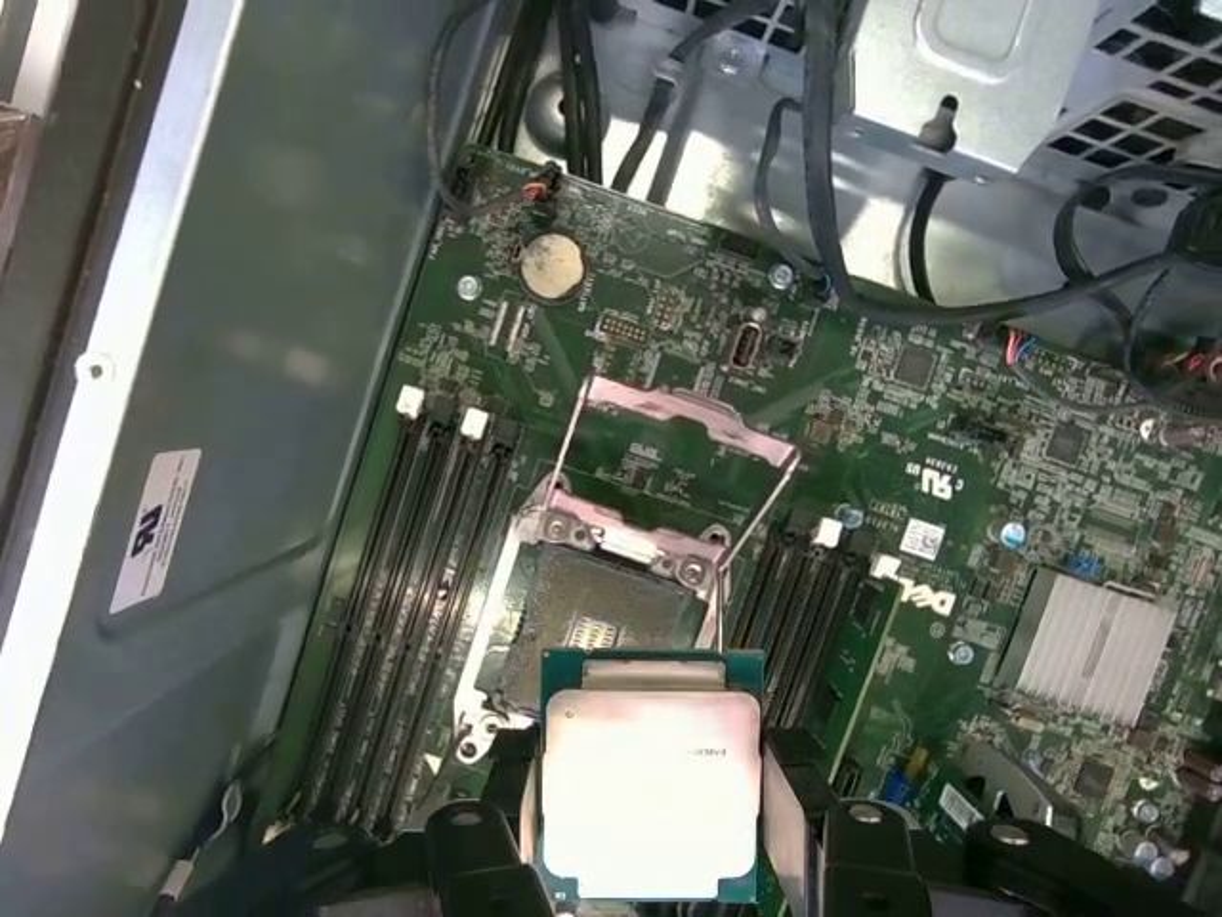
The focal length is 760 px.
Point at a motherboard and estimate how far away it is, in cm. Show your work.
Pixel: (974, 574)
Edge pixels: (355, 477), (1208, 730)
Apparent size = sqrt((1208 - 355)**2 + (730 - 477)**2) = 890 px
Physical size ~ 30.9 cm
Distance = focal length * physical size / apparent size = 760 * 30.9 / 890 = 26.4 cm
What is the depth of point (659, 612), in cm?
25.2
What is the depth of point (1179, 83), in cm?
20.1
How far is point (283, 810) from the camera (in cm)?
25.2
